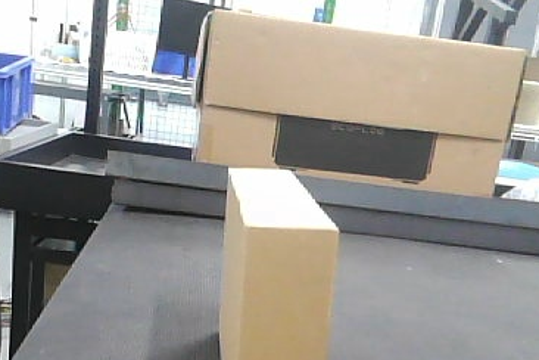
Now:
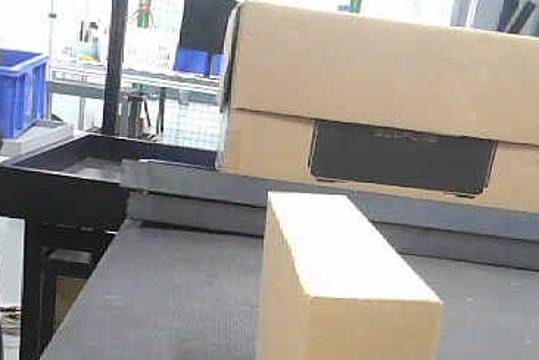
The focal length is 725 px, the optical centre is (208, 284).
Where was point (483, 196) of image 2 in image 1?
[426, 182]
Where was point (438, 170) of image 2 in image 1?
[385, 157]
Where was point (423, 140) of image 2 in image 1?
[370, 129]
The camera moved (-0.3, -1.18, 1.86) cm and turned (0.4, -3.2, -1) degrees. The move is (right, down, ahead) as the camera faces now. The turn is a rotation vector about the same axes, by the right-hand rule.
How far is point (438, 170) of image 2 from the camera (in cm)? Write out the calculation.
Same point in image 1: (385, 157)
Lens distortion: small
Corrected for the turn = (385, 157) rotated by (-0.4, 3.2, 1) degrees = (430, 164)
Disparity in x = 430 - 438 = -8 px, too small to triangulate
Estimated depth ≈ 98.6 cm
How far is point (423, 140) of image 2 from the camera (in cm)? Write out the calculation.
Same point in image 1: (370, 129)
Lens distortion: small
Corrected for the turn = (370, 129) rotated by (-0.4, 3.2, 1) degrees = (416, 135)
Disparity in x = 416 - 423 = -7 px, too small to triangulate
Estimated depth ≈ 97.3 cm
